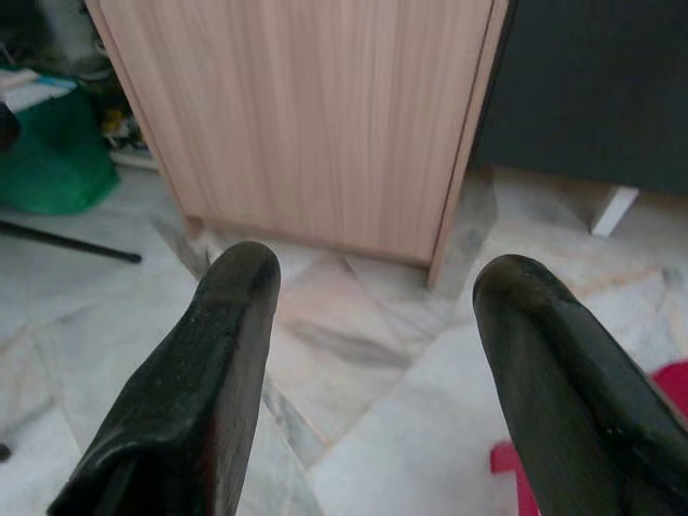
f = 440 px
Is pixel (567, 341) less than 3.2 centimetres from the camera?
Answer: No.
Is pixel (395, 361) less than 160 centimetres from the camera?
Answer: Yes.
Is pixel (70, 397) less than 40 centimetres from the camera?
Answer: No.
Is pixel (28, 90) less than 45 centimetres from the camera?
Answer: No.
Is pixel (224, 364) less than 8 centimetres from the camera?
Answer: Yes.
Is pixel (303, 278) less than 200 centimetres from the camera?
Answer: Yes.
